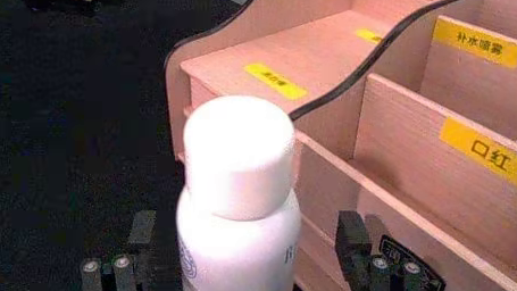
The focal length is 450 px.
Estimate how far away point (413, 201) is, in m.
0.245
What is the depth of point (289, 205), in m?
0.149
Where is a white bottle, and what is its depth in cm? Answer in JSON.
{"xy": [238, 213], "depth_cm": 13.7}
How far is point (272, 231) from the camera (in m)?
0.142
